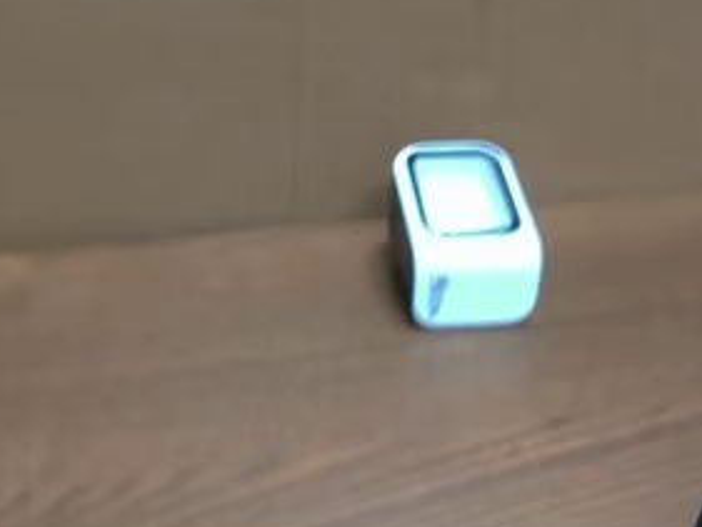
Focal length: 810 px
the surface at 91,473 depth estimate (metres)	0.459
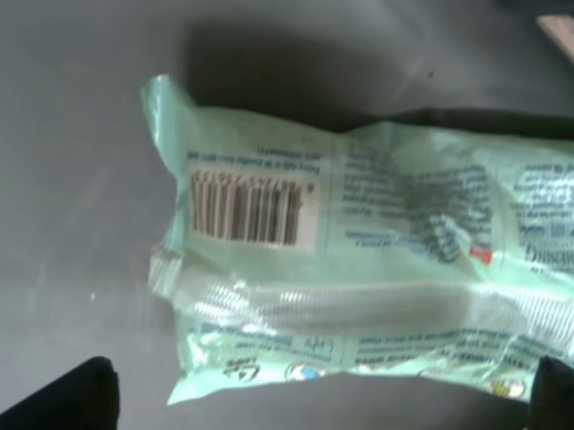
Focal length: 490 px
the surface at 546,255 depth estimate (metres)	0.106
